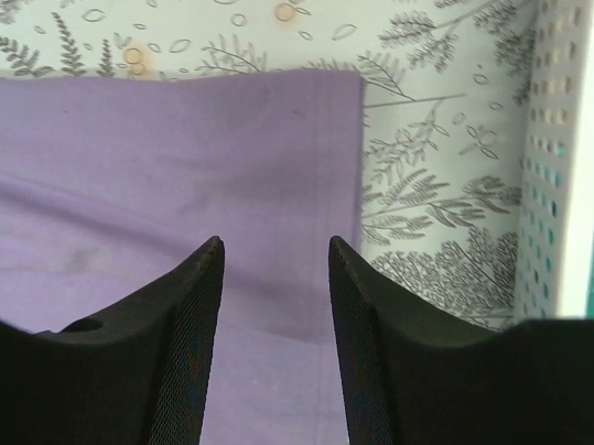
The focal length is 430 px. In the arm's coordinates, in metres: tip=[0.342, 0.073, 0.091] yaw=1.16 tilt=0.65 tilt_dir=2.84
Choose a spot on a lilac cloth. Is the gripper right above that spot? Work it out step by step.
Lilac cloth: at (74, 187)
Going straight down, the gripper lands at: (289, 192)
Gap right in the image: about -0.118 m
Gap up in the image: about 0.001 m
Image right, in the arm's axes = (cos(yaw), sin(yaw)) = (cos(1.16), sin(1.16)) = (0.399, 0.917)
Image up, in the arm's axes = (-sin(yaw), cos(yaw)) = (-0.917, 0.399)
Move = gap right * image right + gap up * image up = -0.118 * (0.399, 0.917) + 0.001 * (-0.917, 0.399) = (-0.048, -0.108) m
New position = tip + move = (0.342, 0.073) + (-0.048, -0.108) = (0.294, -0.035) m
Distance to move = sqrt((-0.048)^2 + (-0.108)^2) = 0.118 m
Lined up (within 0.02 m)? 0.118 >= 0.02, so no
